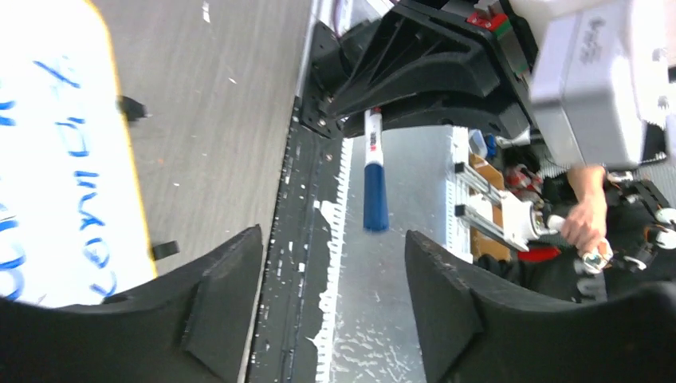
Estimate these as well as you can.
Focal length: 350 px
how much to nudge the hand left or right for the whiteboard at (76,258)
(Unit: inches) left: 6.3
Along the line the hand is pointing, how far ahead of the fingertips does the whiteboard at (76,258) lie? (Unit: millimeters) 23
